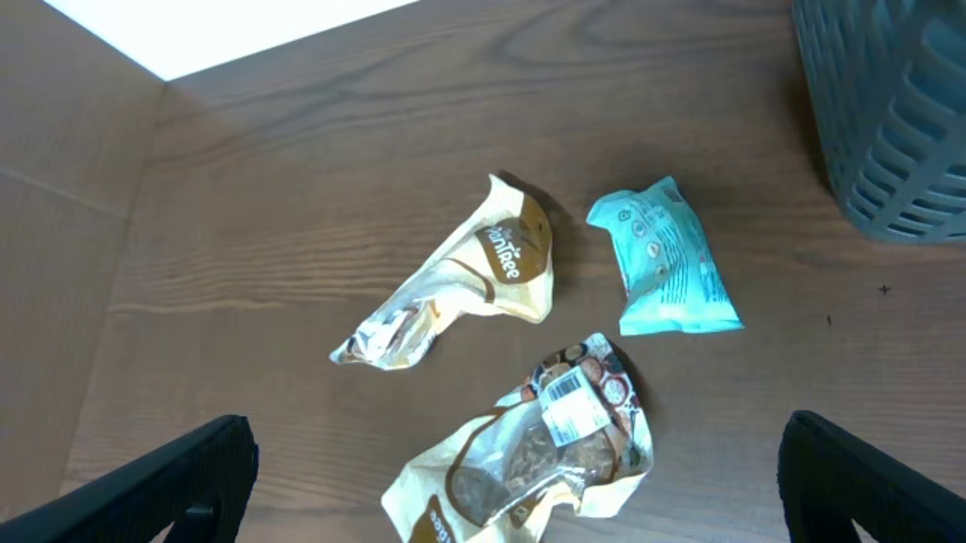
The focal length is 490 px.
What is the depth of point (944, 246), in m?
0.31
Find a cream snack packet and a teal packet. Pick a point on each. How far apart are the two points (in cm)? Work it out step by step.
Cream snack packet: at (485, 276), depth: about 37.3 cm
Teal packet: at (679, 300), depth: about 32.7 cm
Gap across the image: about 13.1 cm
Depth gap = 37.3 - 32.7 = 4.6 cm
Distance = sqrt(gap across the image^2 + depth gap^2) = sqrt(13.1^2 + 4.6^2) = 13.9 cm
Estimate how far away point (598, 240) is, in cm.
39.8
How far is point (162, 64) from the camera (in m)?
0.68
